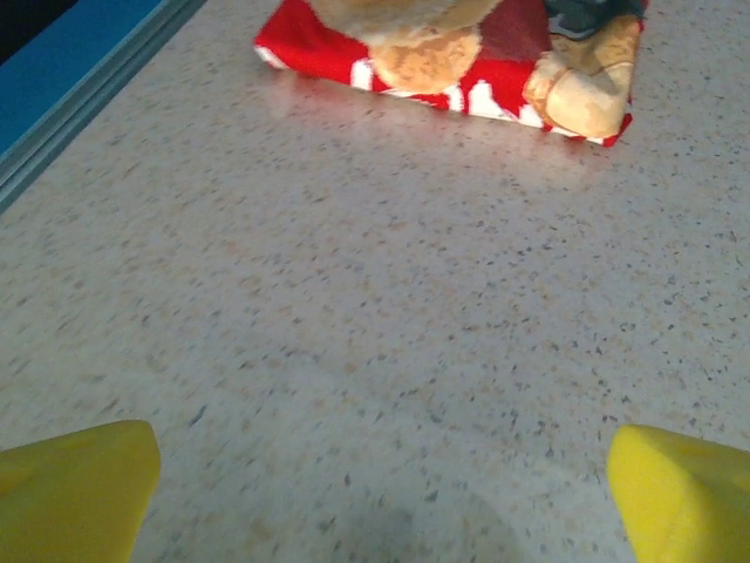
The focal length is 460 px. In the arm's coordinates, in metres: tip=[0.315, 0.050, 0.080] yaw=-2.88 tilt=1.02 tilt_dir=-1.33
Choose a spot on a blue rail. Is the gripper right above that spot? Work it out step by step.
Blue rail: pixel (70, 82)
Where the gripper would land: (373, 491)
Gap right in the image ≈ -0.183 m
Gap up in the image ≈ 0.219 m
Image right, in the arm's axes = (cos(yaw), sin(yaw)) = (cos(-2.88), sin(-2.88)) = (-0.966, -0.259)
Image up, in the arm's axes = (-sin(yaw), cos(yaw)) = (0.259, -0.966)
Move = gap right × image right + gap up × image up = -0.183 × (-0.966, -0.259) + 0.219 × (0.259, -0.966) = (0.233, -0.164) m
Target = tip + move = (0.315, 0.050) + (0.233, -0.164) = (0.548, -0.114) m
Distance to move = √(0.233² + (-0.164)²) = 0.285 m
Lined up (within 0.02 m)? 0.285 ≥ 0.02, so no
